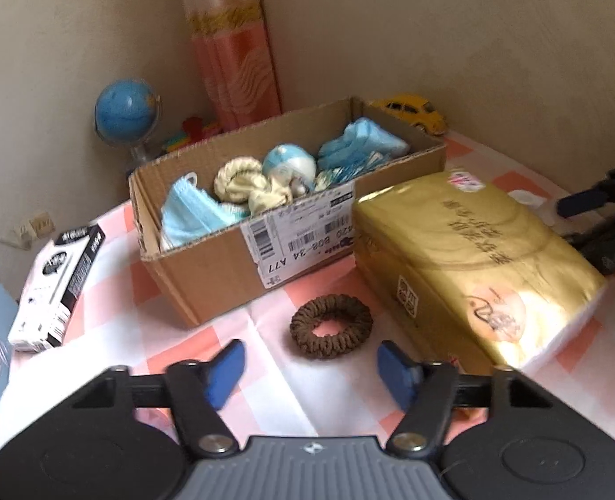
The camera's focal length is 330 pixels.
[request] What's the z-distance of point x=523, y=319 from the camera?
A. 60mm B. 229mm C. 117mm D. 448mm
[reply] C
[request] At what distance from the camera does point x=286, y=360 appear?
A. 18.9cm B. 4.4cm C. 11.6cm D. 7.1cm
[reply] A
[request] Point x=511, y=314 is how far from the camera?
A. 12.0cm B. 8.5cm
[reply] A
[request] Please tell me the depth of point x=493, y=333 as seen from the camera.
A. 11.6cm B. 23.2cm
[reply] A
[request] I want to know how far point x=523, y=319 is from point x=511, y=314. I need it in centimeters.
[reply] 0.6cm
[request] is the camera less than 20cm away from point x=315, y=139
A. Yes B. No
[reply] B
